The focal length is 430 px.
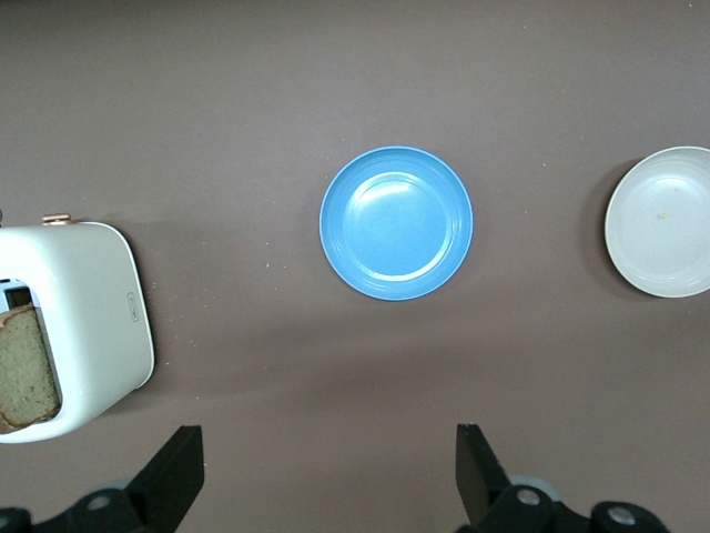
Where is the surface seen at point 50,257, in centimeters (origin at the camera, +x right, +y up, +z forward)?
(-30.9, 1.4, 42.7)

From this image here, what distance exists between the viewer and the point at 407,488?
0.62m

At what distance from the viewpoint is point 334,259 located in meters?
0.56

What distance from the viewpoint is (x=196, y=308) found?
58.8cm

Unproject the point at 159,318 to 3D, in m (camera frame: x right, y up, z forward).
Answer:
(-0.274, -0.065, 0.589)

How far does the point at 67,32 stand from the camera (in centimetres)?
54.5

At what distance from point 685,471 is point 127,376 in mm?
781

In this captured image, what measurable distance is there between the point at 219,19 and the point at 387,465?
0.65 metres

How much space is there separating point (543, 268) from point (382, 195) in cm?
24.1

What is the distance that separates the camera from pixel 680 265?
57.9cm

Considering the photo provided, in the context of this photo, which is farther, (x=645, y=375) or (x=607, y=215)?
(x=645, y=375)

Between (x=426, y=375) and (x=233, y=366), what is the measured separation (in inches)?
10.62

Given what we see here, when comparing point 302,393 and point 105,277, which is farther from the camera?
point 302,393

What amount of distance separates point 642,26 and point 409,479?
2.256 ft

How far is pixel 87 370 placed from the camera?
1.460 ft

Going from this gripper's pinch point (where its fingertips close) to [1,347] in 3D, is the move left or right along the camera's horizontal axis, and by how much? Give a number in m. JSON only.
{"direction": "left", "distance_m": 0.313}

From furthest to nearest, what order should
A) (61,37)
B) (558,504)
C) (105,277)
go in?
(61,37), (105,277), (558,504)

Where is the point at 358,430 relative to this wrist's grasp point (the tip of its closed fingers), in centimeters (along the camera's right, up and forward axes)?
(1.1, -16.4, 44.6)

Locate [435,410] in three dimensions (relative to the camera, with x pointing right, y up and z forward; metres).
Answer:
(0.109, -0.197, 0.608)

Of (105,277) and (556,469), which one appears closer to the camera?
(105,277)

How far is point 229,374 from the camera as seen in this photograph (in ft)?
1.97

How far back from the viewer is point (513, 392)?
1.988ft

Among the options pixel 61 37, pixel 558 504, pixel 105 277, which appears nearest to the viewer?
pixel 558 504

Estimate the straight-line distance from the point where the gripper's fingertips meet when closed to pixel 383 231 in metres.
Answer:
0.42

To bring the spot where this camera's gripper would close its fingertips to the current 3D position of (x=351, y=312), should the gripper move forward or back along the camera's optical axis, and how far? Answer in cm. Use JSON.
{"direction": "forward", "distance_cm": 42.7}

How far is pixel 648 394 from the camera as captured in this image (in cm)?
60.8

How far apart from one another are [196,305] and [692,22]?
749 mm
